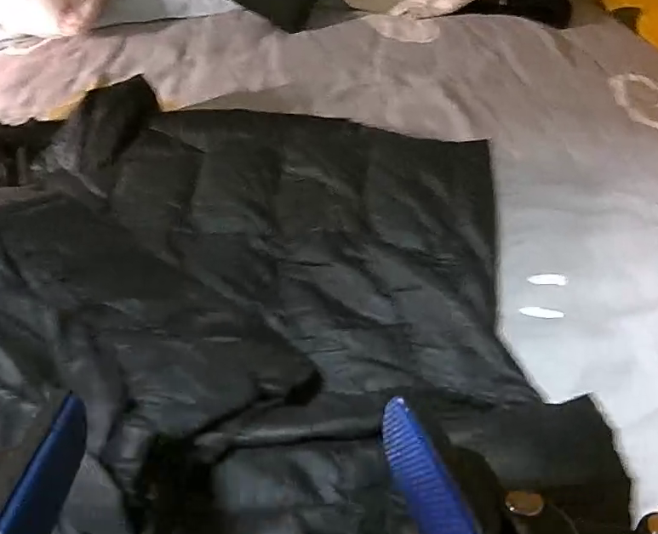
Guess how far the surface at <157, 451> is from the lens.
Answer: It's roughly 0.159 m from the lens.
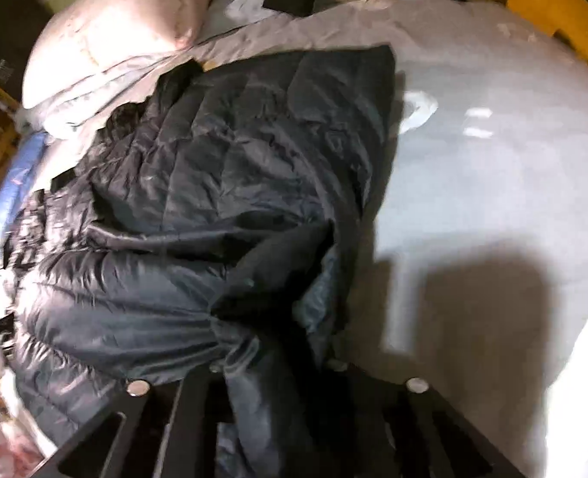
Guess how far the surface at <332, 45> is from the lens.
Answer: It's roughly 0.232 m from the lens.
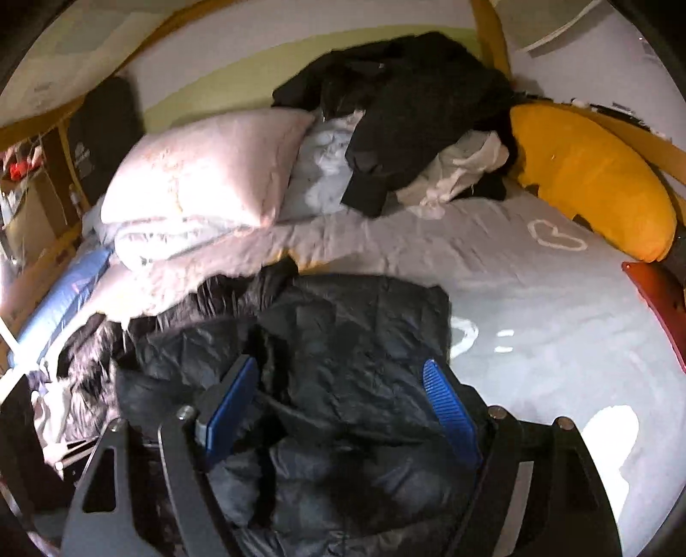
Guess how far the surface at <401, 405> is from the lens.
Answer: It's roughly 0.196 m from the lens.
